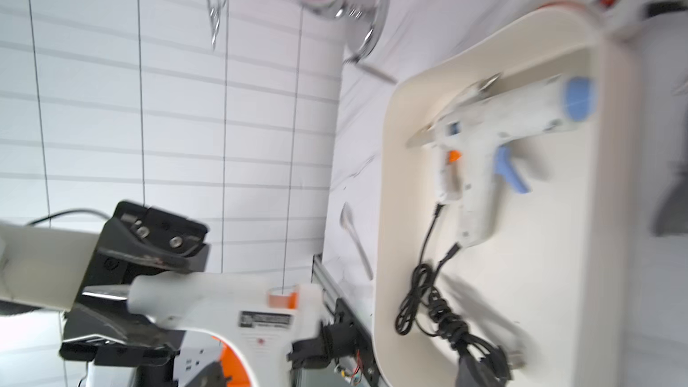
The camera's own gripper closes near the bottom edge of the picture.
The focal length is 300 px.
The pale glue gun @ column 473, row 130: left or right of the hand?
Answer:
Pretty sure it's right.
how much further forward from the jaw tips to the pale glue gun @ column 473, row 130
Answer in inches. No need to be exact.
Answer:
Approx. 9 inches.
